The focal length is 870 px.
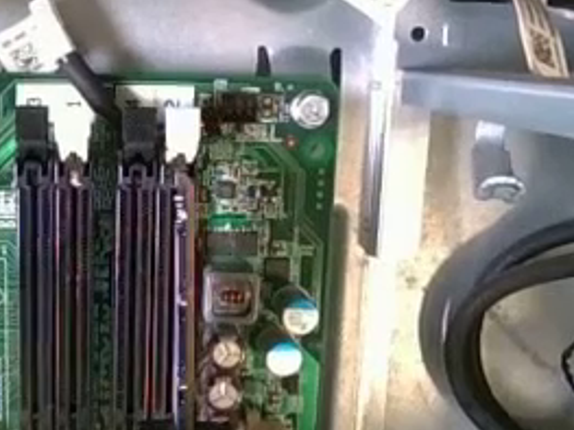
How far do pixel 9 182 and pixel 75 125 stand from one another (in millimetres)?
21

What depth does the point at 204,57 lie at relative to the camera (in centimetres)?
18.7

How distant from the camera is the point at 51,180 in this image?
0.558 feet

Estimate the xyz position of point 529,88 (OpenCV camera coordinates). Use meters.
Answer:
(0.035, -0.019, 0.134)

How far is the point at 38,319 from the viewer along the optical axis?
17.1cm

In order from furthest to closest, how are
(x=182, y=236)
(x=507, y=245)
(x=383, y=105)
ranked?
(x=507, y=245), (x=383, y=105), (x=182, y=236)

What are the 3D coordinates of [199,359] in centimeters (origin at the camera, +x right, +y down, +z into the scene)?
(-1.9, 3.0, 18.2)

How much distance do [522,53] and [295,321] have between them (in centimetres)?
7.5

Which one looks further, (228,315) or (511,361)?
(511,361)

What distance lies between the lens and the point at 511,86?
139 mm

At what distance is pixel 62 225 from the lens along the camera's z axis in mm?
168

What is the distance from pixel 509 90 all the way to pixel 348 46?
60 millimetres

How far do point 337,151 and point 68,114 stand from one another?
0.058 metres

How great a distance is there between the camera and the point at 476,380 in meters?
0.215

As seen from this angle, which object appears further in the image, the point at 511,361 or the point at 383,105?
the point at 511,361

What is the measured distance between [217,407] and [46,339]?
39 millimetres

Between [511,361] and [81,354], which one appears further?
[511,361]

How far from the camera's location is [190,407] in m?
0.174

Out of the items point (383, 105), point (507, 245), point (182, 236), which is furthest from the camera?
point (507, 245)

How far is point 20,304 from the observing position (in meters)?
0.171

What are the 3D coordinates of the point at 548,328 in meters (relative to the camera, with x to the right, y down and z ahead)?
(0.062, 0.028, 0.224)

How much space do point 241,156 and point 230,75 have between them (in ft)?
0.057

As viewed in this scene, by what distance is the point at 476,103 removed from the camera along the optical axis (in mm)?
152
